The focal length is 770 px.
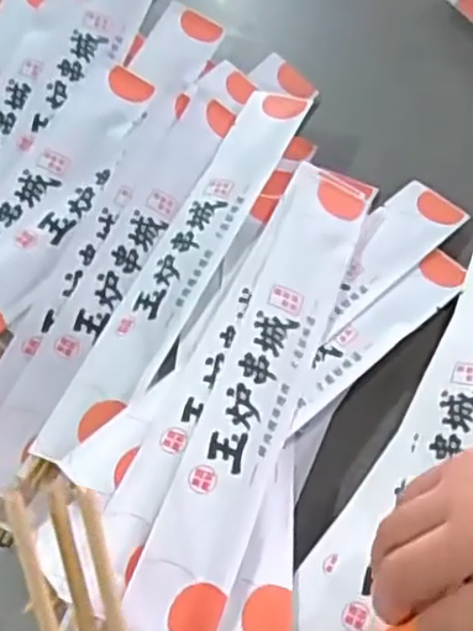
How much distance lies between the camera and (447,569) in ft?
1.000

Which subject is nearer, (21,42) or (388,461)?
(388,461)

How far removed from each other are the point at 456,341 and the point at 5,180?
283mm

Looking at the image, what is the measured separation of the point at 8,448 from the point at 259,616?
15.7 cm

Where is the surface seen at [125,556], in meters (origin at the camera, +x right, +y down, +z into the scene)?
(-0.049, 0.107, 0.351)

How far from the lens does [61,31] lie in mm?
516

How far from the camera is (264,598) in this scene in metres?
0.360

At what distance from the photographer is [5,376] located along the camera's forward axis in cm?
42.5

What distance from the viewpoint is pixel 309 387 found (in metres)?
0.405

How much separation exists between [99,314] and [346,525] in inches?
7.12

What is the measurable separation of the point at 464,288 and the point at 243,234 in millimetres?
137

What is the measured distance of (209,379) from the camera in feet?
1.292

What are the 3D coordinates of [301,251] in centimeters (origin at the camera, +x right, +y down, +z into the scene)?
(3.7, -3.7, 43.6)

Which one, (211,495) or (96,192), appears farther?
(96,192)

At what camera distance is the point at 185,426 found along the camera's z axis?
0.381 m

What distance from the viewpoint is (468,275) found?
0.443m

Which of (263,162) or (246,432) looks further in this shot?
(263,162)

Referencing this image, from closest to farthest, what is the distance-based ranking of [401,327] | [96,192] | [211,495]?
[211,495]
[401,327]
[96,192]

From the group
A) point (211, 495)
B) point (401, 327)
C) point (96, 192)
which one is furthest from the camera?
point (96, 192)

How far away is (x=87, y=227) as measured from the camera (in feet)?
1.517

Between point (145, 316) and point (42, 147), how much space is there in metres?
0.133

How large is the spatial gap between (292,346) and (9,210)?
191 mm

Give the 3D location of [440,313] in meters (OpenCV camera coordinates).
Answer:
(0.117, -0.001, 0.435)
